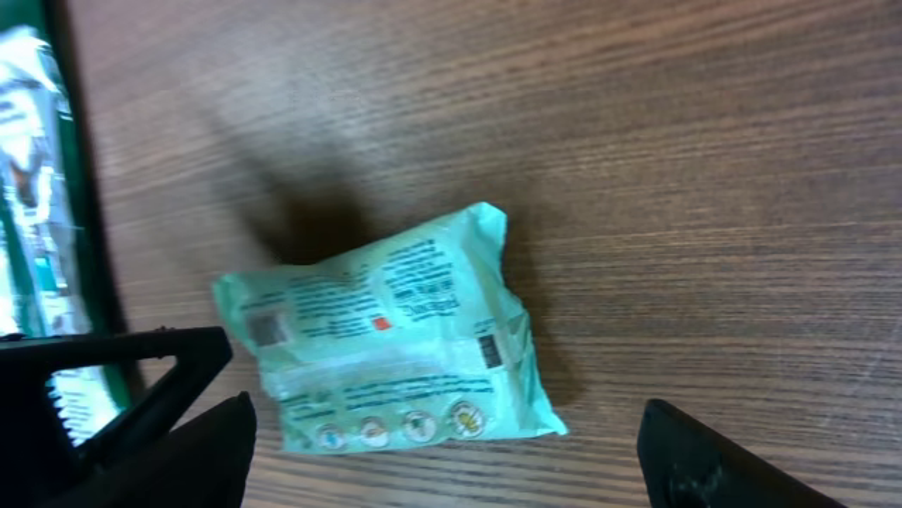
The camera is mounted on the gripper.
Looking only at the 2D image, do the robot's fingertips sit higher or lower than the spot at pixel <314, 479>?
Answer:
Higher
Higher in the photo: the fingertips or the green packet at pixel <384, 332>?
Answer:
The green packet at pixel <384, 332>
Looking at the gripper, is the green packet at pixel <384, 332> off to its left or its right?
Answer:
Left
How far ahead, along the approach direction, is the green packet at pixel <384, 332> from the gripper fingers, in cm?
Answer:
5.9 cm
